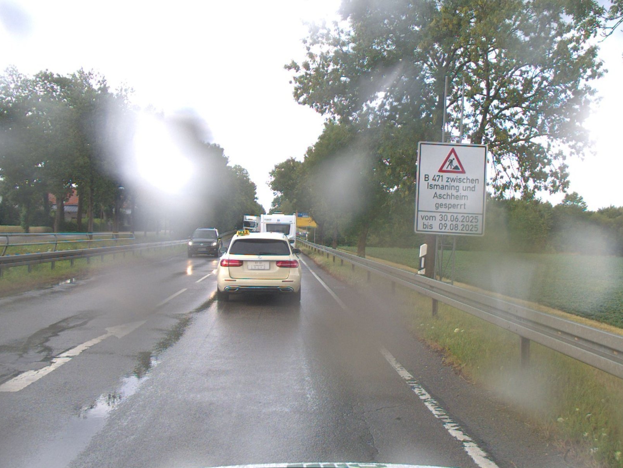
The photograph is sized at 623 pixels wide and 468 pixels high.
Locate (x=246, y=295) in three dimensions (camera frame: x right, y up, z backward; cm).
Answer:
(-132, -119, -1283)

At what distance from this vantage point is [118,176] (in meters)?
51.0

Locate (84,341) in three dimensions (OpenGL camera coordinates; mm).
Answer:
(-3121, -1402, -8618)

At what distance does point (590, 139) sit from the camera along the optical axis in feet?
81.0

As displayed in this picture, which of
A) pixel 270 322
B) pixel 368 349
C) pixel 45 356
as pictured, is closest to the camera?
pixel 45 356

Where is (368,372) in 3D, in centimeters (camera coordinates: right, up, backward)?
(64, -147, -702)

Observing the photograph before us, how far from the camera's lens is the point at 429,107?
23348mm

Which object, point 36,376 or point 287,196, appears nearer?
point 36,376

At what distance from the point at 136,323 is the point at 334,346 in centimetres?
352

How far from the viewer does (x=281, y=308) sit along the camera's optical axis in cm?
1277

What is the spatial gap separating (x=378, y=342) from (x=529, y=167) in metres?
15.5

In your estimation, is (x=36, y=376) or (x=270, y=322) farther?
(x=270, y=322)

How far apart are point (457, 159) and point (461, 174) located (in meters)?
0.43

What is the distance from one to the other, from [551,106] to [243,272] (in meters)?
14.9

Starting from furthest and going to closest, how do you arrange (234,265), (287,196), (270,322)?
(287,196) → (234,265) → (270,322)

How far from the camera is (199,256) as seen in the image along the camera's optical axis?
37.4m

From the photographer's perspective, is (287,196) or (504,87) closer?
(504,87)

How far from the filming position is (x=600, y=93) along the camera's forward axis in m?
25.1

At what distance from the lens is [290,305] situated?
12.9 meters

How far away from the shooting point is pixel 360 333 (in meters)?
9.55

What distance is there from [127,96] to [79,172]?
8.51 meters

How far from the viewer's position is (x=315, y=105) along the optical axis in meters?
26.0

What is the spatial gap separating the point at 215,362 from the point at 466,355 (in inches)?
117
